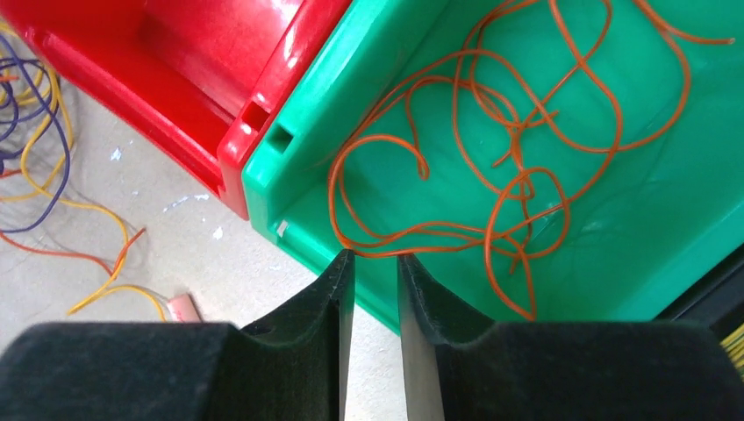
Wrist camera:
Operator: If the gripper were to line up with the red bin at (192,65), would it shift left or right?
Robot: left
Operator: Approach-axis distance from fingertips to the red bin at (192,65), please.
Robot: 95 mm
